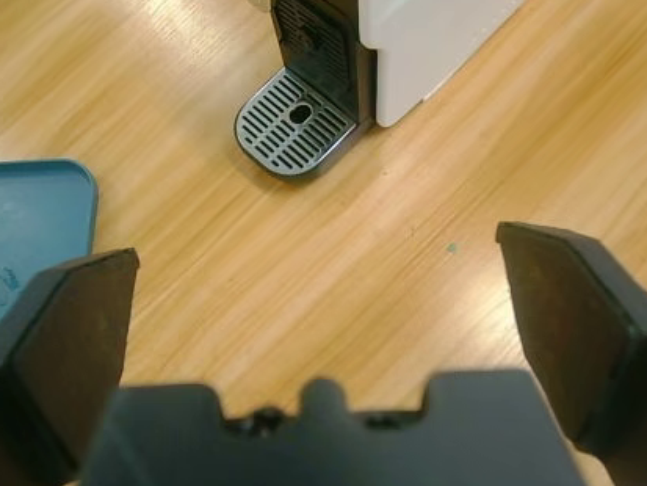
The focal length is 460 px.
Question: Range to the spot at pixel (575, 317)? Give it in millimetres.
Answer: Approximately 86 millimetres

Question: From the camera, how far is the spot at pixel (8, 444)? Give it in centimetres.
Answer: Approximately 7.0 centimetres

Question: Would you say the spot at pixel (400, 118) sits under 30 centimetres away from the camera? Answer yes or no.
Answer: No

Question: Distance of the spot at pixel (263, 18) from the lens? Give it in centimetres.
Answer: Approximately 44.8 centimetres

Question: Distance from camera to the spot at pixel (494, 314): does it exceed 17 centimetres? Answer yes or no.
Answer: Yes

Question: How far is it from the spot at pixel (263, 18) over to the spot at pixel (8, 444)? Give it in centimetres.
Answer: Approximately 44.7 centimetres

